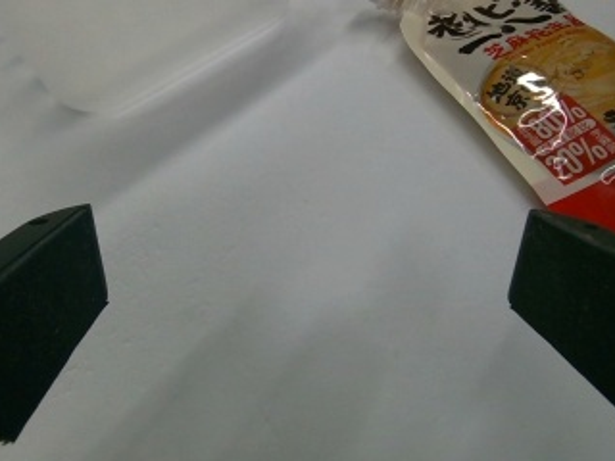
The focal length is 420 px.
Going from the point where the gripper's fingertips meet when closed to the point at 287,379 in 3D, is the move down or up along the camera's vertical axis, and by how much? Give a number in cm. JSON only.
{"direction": "down", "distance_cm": 4.3}

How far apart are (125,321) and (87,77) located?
0.104 metres

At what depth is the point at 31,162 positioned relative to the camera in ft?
0.563

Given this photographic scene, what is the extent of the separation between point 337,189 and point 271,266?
0.041 meters

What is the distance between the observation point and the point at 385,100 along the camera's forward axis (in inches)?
7.43

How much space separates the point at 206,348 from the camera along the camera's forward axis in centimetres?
13.1

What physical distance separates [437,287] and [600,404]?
54mm

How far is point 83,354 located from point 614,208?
184 millimetres

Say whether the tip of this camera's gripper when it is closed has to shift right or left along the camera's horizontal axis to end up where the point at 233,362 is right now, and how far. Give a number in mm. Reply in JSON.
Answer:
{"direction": "left", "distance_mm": 25}

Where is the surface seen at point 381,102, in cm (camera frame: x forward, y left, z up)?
(18.8, -3.2, 5.7)

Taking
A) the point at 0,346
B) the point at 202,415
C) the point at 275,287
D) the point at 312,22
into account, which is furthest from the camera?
the point at 312,22

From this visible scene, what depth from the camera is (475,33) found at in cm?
19.2

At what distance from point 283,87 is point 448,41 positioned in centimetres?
7.7

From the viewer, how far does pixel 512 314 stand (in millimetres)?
137

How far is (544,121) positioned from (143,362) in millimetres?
168

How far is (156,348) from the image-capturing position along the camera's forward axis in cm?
13.1

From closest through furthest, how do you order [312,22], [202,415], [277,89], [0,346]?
[0,346] < [202,415] < [277,89] < [312,22]

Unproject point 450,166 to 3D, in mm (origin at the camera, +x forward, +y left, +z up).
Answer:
(169, -56, 25)

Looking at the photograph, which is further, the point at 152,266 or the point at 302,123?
the point at 302,123

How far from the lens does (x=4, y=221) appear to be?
0.513 ft

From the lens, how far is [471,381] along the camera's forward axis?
0.127 m

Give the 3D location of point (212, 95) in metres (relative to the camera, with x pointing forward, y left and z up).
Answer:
(0.192, 0.045, 0.063)

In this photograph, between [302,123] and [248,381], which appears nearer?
[248,381]

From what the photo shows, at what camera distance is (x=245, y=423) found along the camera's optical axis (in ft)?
0.395

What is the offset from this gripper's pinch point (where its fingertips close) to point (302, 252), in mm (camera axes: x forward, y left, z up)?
(37, 4, -6)

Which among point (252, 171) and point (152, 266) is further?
point (252, 171)

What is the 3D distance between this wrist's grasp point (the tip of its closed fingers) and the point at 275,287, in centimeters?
3.7
